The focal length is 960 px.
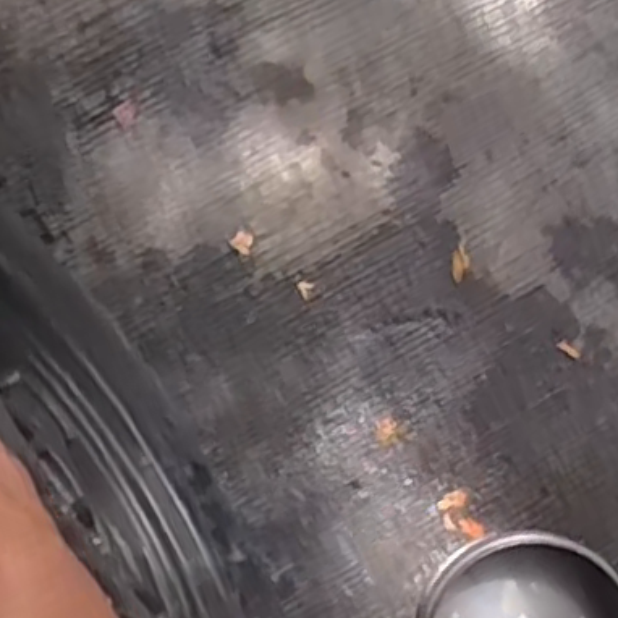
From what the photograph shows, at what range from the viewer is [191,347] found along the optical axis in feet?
4.090

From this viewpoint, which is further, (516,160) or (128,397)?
(516,160)

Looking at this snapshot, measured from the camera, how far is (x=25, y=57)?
51.29 inches

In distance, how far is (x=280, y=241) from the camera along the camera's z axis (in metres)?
1.261

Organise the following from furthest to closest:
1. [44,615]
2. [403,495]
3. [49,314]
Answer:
[403,495], [49,314], [44,615]

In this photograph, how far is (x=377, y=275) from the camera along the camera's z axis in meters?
1.258

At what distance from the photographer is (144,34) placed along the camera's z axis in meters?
1.298

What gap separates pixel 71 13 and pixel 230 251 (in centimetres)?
36.9

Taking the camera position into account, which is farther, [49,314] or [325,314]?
[325,314]

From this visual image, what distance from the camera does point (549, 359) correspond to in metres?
1.240

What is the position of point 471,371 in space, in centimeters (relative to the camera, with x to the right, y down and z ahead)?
(21.1, 8.1, 123.5)

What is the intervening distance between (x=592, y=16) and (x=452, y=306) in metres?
0.432

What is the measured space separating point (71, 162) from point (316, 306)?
1.193 ft

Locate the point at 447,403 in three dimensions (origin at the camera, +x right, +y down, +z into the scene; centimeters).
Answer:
(17.8, 12.2, 122.7)

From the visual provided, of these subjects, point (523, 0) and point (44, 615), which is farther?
point (523, 0)

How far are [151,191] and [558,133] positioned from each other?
1.773 feet

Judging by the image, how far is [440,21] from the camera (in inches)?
51.20

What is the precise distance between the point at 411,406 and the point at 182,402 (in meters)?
0.293

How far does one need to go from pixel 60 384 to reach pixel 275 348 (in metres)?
0.311

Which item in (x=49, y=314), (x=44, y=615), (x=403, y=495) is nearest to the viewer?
(x=44, y=615)

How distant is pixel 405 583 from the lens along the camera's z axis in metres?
1.197

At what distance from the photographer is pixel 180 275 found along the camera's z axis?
126.3cm

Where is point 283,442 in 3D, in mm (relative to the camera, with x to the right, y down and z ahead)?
(-32, 171, 1230)
